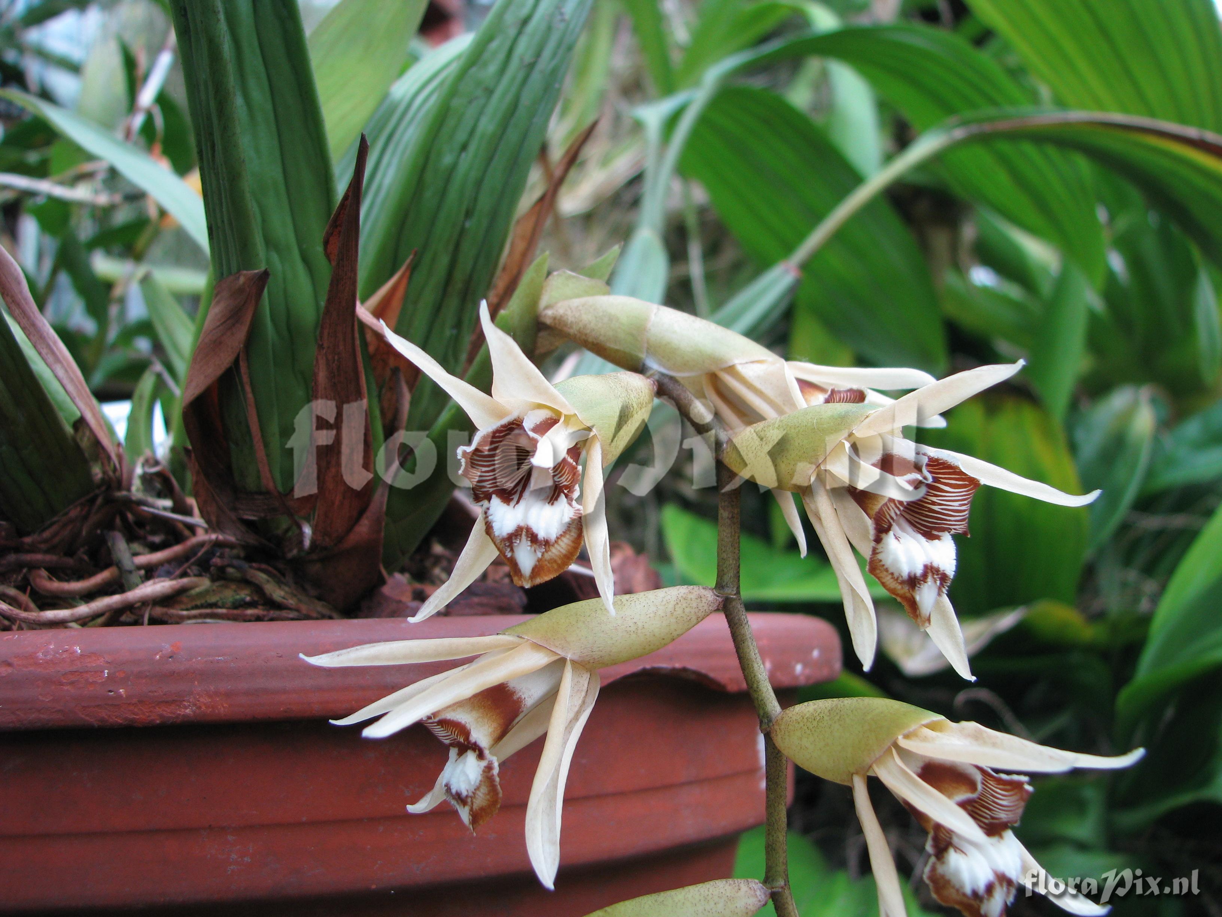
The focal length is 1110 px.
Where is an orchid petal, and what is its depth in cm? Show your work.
Location: (1005, 750)
Endpoints: (899, 737), (1137, 759)
Size in pixels = sqrt((1137 - 899)**2 + (759 - 737)**2) = 239 px
Actual size ~ 3.3 cm
Distance from the camera = focal length * actual size / size in pixels = 1110 * 3.3 / 239 = 15.3 cm
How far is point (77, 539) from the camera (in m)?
0.226
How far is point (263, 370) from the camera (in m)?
0.216
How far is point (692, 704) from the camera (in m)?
0.220
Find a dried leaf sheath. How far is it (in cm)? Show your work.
Location: (342, 381)
Endpoints: (335, 543), (361, 139)
Size in pixels = sqrt((361 - 335)**2 + (543 - 139)**2) = 405 px
Actual size ~ 7.5 cm
Distance from the camera = focal length * actual size / size in pixels = 1110 * 7.5 / 405 = 20.6 cm
